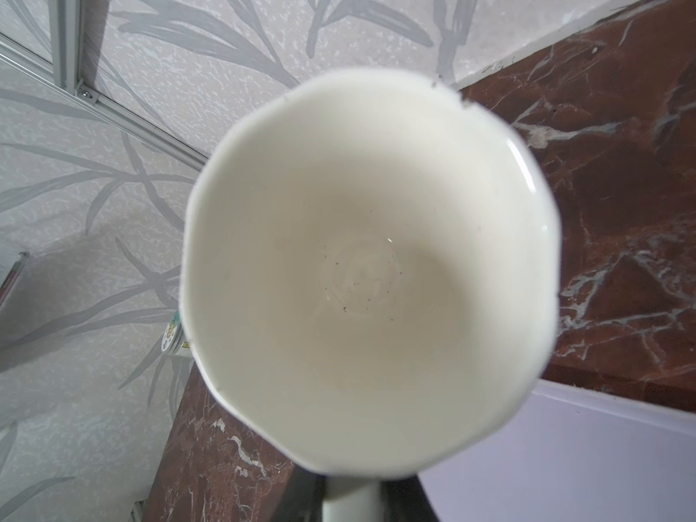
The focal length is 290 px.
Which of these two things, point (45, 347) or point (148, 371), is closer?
point (45, 347)

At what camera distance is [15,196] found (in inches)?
21.44

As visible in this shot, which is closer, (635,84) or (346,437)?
(346,437)

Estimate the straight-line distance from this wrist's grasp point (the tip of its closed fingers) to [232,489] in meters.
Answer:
0.437

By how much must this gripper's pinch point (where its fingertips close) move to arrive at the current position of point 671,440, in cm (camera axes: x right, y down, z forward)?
(17.3, 3.8, 6.1)

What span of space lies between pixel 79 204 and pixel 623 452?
859 mm

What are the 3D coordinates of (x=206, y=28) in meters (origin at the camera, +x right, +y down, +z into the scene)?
(-0.201, -0.310, 0.420)

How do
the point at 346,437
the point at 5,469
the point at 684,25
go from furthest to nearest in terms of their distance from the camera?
the point at 5,469 → the point at 684,25 → the point at 346,437

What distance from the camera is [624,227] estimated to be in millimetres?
203

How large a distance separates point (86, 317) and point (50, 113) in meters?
0.384

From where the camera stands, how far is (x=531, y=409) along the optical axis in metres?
0.202

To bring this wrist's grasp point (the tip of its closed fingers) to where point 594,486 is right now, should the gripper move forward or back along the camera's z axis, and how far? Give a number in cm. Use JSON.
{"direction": "forward", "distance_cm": 7.5}

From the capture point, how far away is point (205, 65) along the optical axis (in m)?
0.481

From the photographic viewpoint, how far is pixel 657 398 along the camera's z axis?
166 millimetres

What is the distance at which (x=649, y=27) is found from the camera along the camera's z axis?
0.769ft

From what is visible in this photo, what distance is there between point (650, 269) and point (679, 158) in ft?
0.244

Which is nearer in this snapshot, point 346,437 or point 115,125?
point 346,437

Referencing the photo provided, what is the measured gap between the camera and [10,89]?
545 millimetres

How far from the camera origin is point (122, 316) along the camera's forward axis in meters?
0.644

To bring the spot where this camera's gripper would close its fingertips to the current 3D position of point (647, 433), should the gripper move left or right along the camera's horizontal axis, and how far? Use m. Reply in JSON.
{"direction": "right", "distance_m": 0.168}

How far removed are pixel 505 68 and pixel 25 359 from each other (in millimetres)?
883

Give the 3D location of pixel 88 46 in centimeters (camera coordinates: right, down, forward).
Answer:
(-44.0, -34.2, 50.2)

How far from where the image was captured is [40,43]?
52.1cm

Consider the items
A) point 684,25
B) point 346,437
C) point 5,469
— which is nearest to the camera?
point 346,437

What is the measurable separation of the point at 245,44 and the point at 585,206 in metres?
0.466

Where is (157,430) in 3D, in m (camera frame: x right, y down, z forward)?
(-0.438, 0.367, 0.676)
